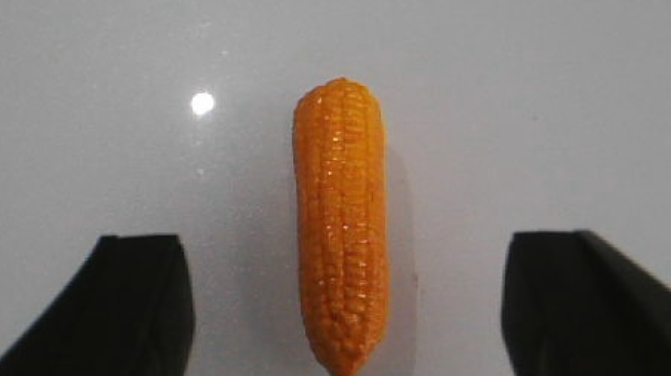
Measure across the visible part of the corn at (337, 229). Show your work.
Actual size ≈ 3.7 cm
Edges: (299, 231), (383, 228)
Apparent size = sqrt((383 - 299)^2 + (231 - 228)^2) = 84 px
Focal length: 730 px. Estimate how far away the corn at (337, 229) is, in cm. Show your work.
Depth = focal length * actual size / apparent size = 730 * 3.7 / 84 = 32.2 cm
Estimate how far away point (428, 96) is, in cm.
39.1
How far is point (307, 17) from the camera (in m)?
0.424
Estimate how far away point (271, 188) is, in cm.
37.4
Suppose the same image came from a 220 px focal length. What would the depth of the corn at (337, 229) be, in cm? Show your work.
Depth = focal length * actual size / apparent size = 220 * 3.7 / 84 = 9.7 cm
